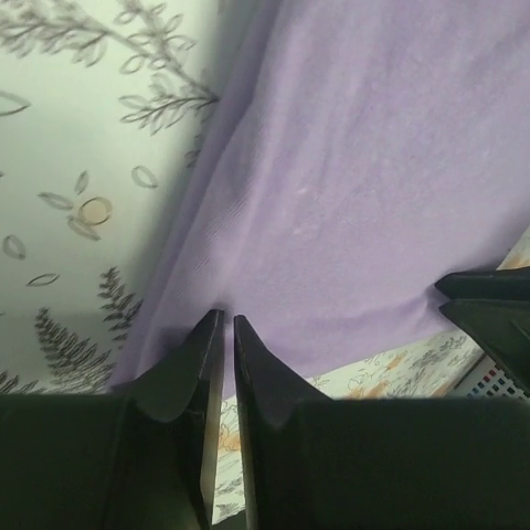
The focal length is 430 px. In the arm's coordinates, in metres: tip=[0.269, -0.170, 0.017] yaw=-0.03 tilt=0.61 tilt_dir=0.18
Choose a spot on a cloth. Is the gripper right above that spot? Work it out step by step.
Cloth: pixel (400, 135)
Spot straight below the gripper: (223, 319)
Error right in the image ≈ 0.072 m
Error up in the image ≈ 0.049 m
Image right, in the arm's axes = (cos(yaw), sin(yaw)) = (cos(-0.03), sin(-0.03)) = (1.000, -0.030)
Image up, in the arm's axes = (-sin(yaw), cos(yaw)) = (0.030, 1.000)
Move = error right × image right + error up × image up = 0.072 × (1.000, -0.030) + 0.049 × (0.030, 1.000) = (0.073, 0.047) m
Goal = tip + move = (0.269, -0.170) + (0.073, 0.047) = (0.342, -0.123) m
Distance to move = √(0.073² + 0.047²) = 0.087 m
Lined up (within 0.02 m)? 0.087 ≥ 0.02, so no
